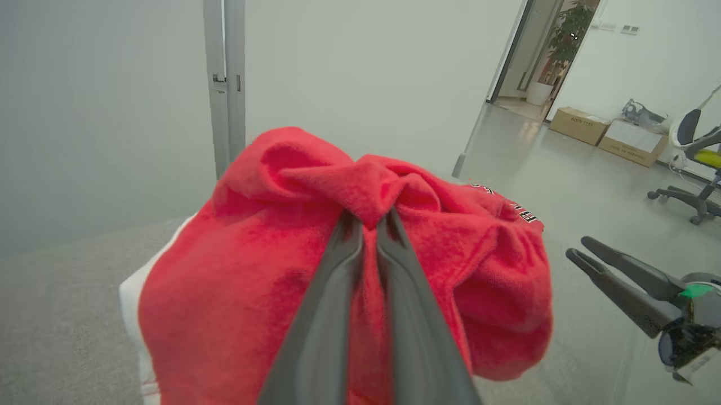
[request] Give me the range from the camera to the surface at (640, 94). Report lengths in m. Return JSON.
[reply] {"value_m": 2.63}
[request] Of the surface at (57, 148) and the surface at (648, 64), which is a longer way from the camera? Return JSON.
[reply] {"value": "surface at (648, 64)"}
[request] distance from camera to the surface at (613, 100)? Report lengths in m. Return JSON.
[reply] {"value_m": 2.80}
[request] The surface at (641, 157) or the surface at (292, 17): which one is nearer the camera? Return JSON.
[reply] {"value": "surface at (292, 17)"}
